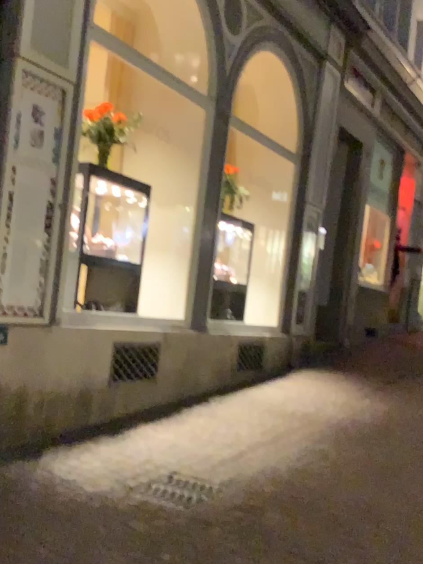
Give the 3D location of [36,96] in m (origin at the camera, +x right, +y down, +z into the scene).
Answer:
(-1.11, -1.17, 4.48)

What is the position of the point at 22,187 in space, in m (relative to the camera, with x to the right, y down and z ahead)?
(-1.20, -0.60, 4.48)

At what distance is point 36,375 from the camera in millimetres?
4617

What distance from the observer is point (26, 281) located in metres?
4.54

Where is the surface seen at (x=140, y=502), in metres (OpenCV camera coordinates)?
(-0.35, 1.09, 3.49)

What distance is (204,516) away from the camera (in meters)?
3.40

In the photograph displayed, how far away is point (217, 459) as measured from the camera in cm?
444

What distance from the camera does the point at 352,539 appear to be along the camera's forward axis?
3.33m

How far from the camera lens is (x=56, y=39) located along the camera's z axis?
4467mm

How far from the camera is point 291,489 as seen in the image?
396cm

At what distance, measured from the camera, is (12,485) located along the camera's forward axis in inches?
136

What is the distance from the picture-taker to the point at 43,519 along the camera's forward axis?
10.1 ft
